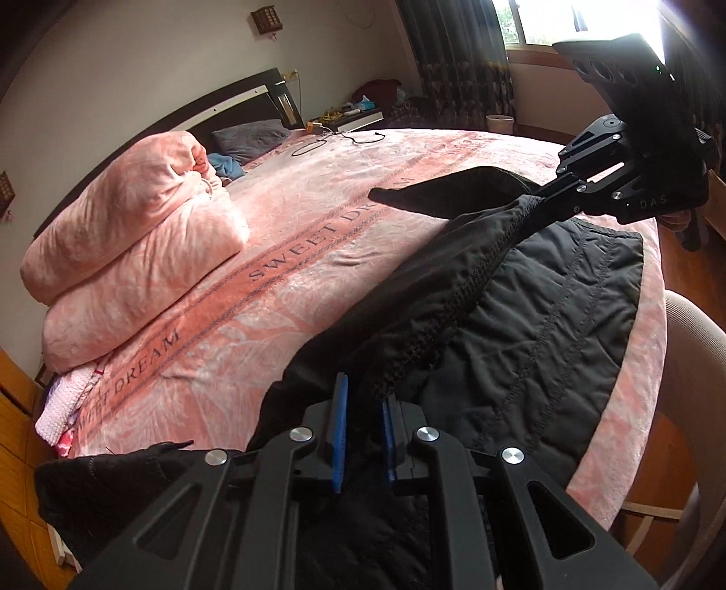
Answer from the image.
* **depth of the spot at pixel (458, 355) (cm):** 25.5
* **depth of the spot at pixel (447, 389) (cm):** 23.7
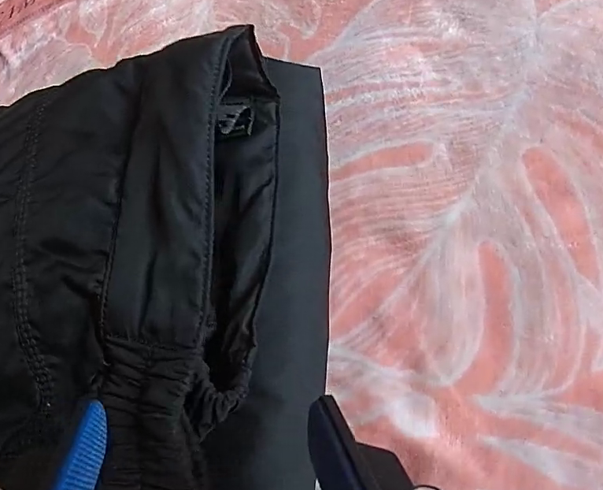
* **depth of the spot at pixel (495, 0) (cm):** 24.1
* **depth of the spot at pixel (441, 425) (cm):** 16.5
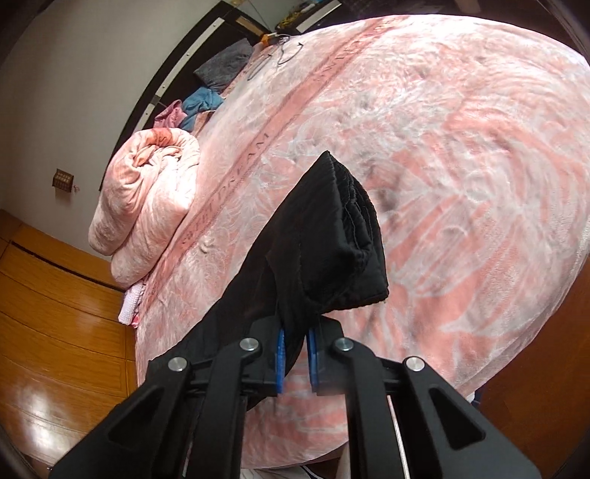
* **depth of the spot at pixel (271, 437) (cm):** 20.2
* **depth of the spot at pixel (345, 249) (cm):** 8.2
